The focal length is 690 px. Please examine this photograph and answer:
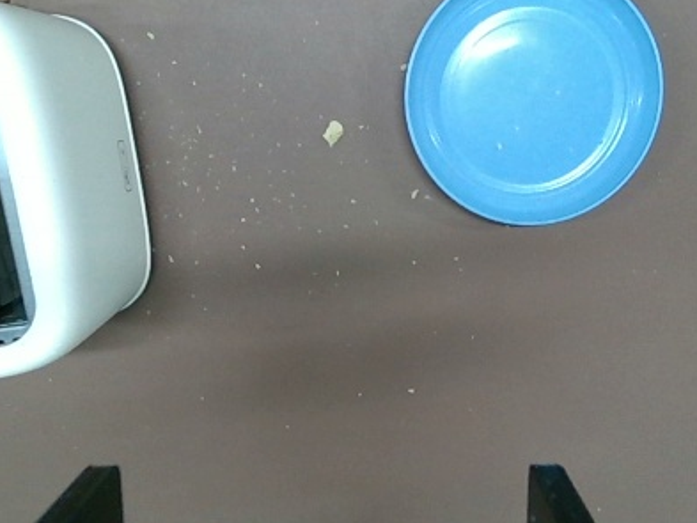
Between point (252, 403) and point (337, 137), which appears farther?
point (252, 403)

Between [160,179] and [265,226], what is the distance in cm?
9.0

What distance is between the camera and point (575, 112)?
0.527 metres

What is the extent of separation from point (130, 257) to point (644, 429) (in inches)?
17.83

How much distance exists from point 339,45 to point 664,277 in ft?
1.080

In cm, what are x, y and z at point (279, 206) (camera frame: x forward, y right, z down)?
(55.3, -5.5, -4.5)

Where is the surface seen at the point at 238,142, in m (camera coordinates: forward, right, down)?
(0.541, -0.087, -0.094)

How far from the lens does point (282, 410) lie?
1.950 ft

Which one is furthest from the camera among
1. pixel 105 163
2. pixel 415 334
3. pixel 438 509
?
pixel 438 509

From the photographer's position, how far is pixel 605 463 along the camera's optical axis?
60.6 centimetres

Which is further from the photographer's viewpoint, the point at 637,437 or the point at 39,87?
the point at 637,437

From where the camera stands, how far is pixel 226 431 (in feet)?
1.965

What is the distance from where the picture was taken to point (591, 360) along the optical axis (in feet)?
1.916

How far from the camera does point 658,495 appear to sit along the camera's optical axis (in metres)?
0.613

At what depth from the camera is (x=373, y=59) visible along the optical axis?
1.727 ft

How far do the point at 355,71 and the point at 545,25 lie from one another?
0.492 ft

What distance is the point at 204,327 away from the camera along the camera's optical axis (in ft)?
1.892

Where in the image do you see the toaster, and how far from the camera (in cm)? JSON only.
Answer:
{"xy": [64, 179], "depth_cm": 40.4}
